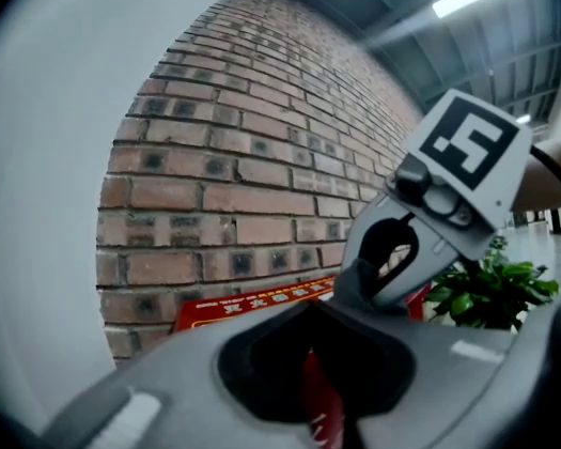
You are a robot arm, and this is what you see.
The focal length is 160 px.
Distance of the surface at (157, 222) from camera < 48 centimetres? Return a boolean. True
